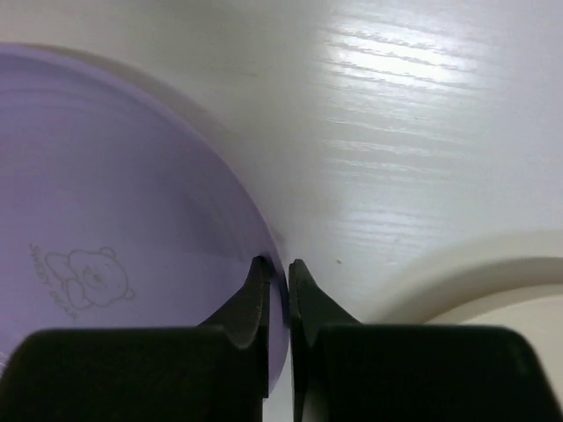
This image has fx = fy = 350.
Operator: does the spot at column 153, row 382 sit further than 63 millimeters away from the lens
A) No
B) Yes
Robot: A)
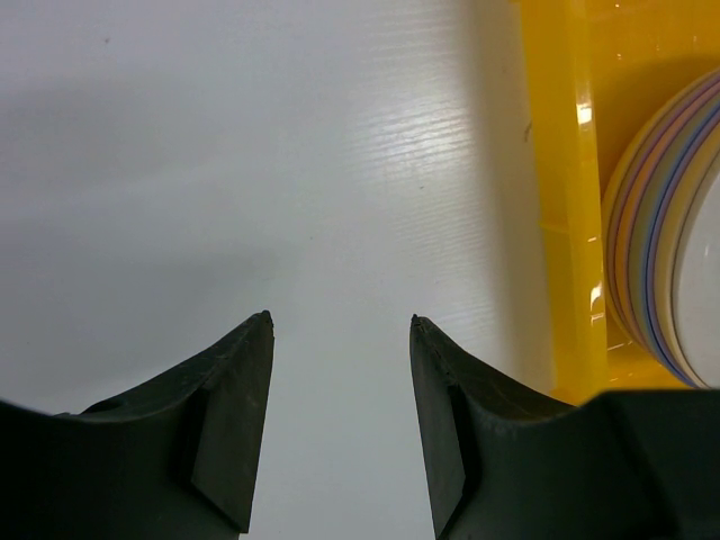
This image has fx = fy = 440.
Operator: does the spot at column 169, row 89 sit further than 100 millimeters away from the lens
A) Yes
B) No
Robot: A)
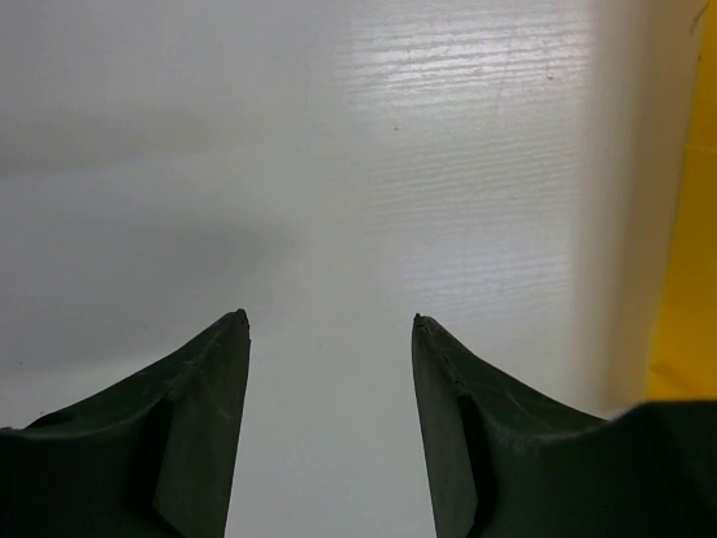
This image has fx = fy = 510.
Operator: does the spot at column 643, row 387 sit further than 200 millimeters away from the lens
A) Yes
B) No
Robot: A)
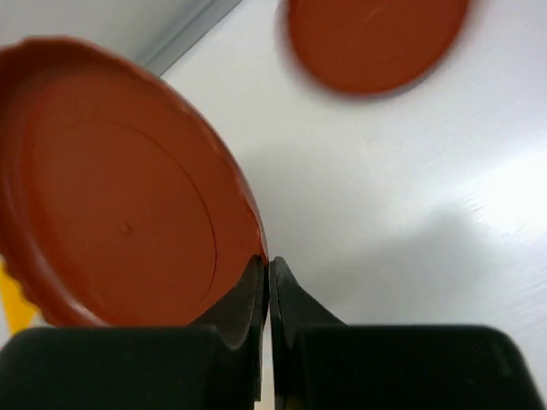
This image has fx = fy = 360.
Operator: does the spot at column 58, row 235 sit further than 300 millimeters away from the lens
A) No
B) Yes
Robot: A)
